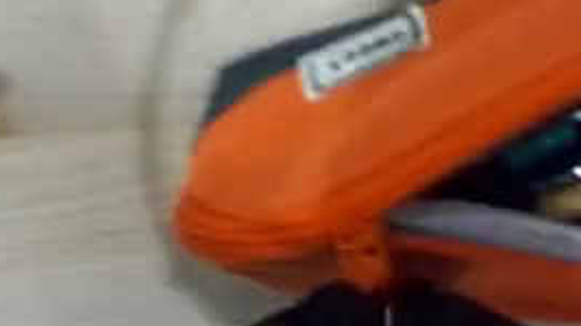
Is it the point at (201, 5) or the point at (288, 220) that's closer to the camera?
The point at (288, 220)
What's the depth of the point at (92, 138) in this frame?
0.280m
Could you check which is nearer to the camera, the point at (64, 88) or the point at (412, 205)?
The point at (412, 205)
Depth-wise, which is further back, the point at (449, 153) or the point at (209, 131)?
The point at (209, 131)
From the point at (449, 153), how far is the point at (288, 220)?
0.042m
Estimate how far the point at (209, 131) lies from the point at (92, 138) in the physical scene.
0.059m
